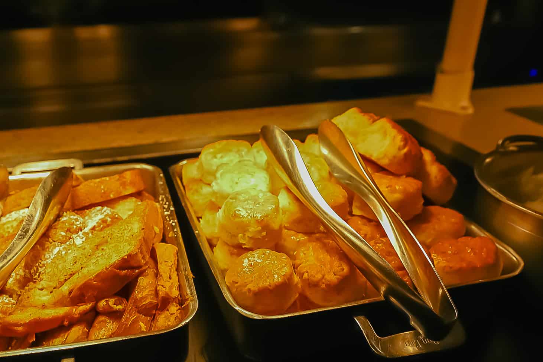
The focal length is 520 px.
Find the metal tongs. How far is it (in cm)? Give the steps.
Pixel: (356, 248)
Endpoints: (277, 126), (459, 341)
Size in pixels = sqrt((459 - 277)^2 + (341 - 126)^2) = 282 px
Real size: about 26.7 cm
Depth = focal length * real size / size in pixels = 520 * 26.7 / 282 = 49.2 cm
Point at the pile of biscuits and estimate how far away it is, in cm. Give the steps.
Pixel: (299, 240)
Endpoints: (201, 220), (488, 238)
Size in pixels = sqrt((488 - 201)^2 + (238 - 220)^2) = 288 px
Real size: about 30.0 cm
Depth = focal length * real size / size in pixels = 520 * 30.0 / 288 = 54.2 cm
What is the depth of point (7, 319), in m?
0.457
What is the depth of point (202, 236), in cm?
56.4
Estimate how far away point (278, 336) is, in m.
0.449
